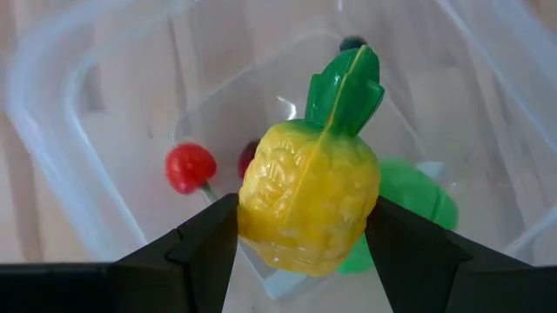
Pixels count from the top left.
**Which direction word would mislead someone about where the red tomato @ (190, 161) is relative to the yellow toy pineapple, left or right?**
right

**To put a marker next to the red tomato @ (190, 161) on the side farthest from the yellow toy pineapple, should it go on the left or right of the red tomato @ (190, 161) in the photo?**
left

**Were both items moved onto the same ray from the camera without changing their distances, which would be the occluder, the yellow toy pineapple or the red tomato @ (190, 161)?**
the yellow toy pineapple

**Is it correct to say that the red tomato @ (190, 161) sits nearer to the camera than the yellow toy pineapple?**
no

